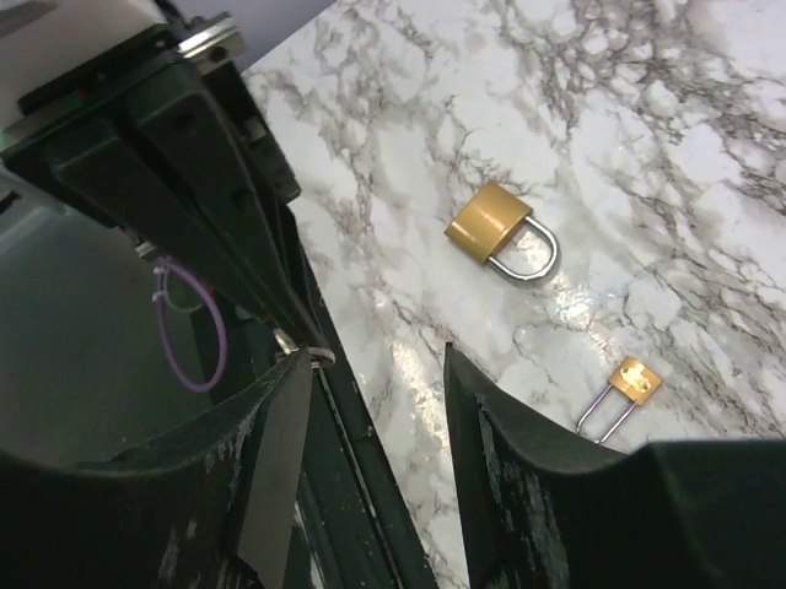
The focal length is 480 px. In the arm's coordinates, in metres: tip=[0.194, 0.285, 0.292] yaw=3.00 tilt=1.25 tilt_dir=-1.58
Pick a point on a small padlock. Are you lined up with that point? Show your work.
Small padlock: pixel (493, 217)
Where the gripper would land if lowered vertically: (511, 429)
Gap right in the picture ≈ 0.004 m
Gap up in the picture ≈ 0.181 m
Picture right, in the arm's axes = (cos(yaw), sin(yaw)) = (cos(3.00), sin(3.00)) = (-0.990, 0.141)
Picture up, in the arm's axes = (-sin(yaw), cos(yaw)) = (-0.141, -0.990)
Move = gap right × picture right + gap up × picture up = 0.004 × (-0.990, 0.141) + 0.181 × (-0.141, -0.990) = (-0.029, -0.179) m
Target = tip + move = (0.194, 0.285) + (-0.029, -0.179) = (0.165, 0.106) m
Length of the move = √((-0.029)² + (-0.179)²) = 0.181 m
Lined up (within 0.02 m)? 0.181 ≥ 0.02, so no
